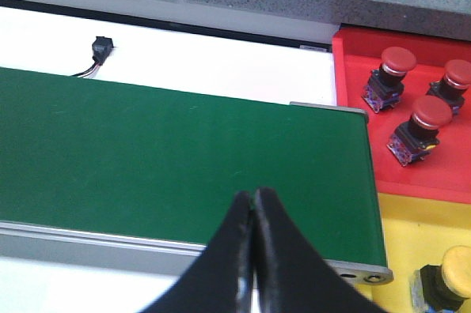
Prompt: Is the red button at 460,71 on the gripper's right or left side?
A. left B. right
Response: B

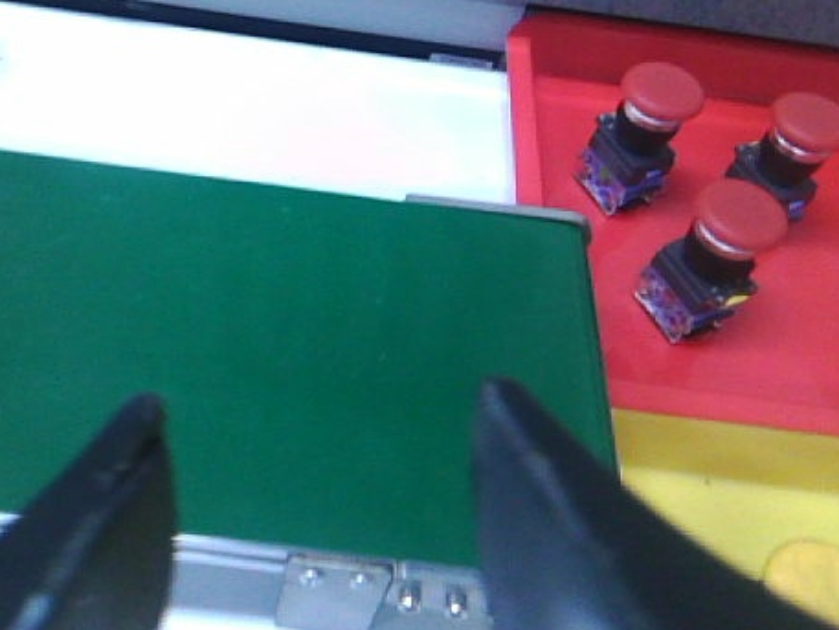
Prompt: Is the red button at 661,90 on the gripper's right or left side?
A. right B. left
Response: A

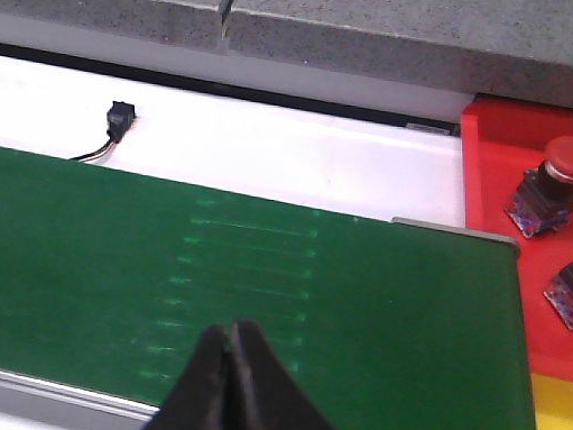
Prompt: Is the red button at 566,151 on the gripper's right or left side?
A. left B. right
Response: B

